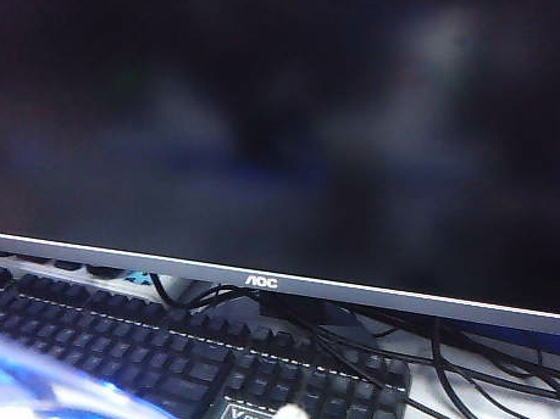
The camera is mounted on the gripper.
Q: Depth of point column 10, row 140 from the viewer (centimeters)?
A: The distance from the camera to point column 10, row 140 is 40.7 centimeters.
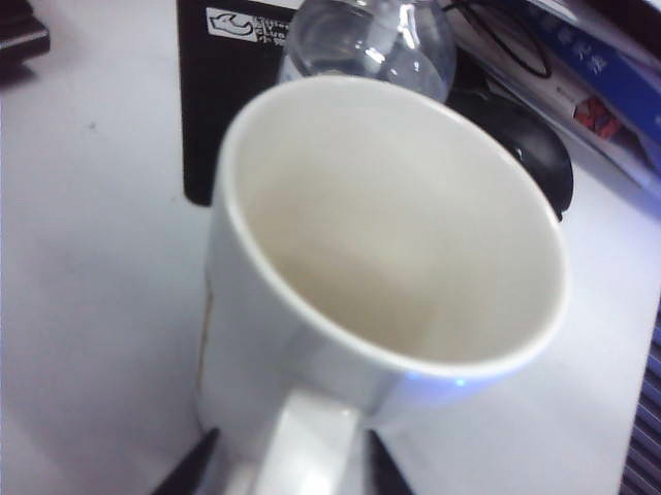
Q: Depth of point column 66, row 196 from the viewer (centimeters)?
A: The distance from the camera to point column 66, row 196 is 21.2 centimeters.
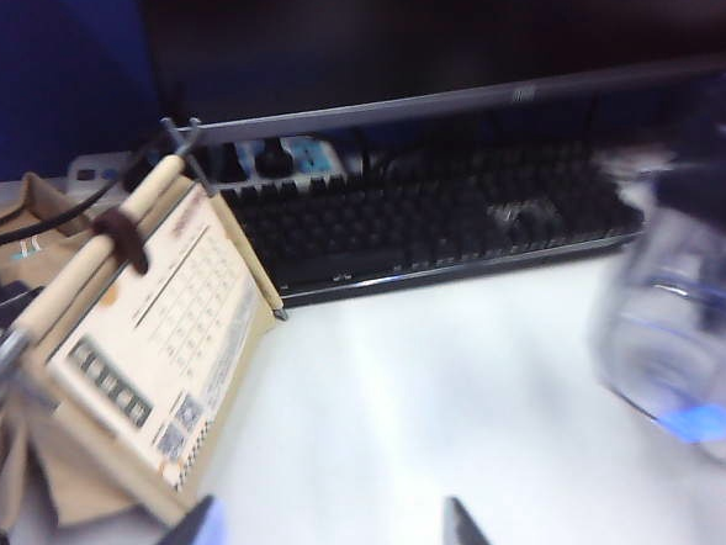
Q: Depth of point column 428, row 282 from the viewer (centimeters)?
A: The distance from the camera to point column 428, row 282 is 51.0 centimeters.
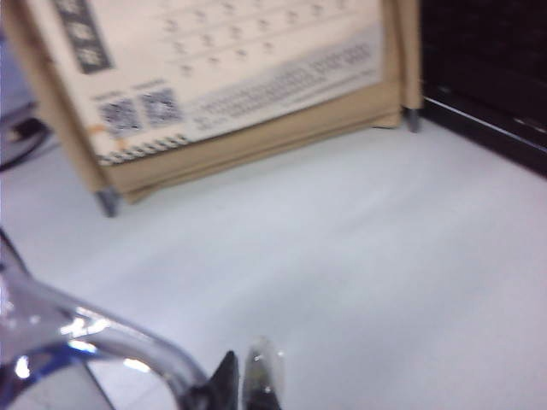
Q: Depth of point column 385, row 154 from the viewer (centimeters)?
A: The distance from the camera to point column 385, row 154 is 22.6 centimeters.
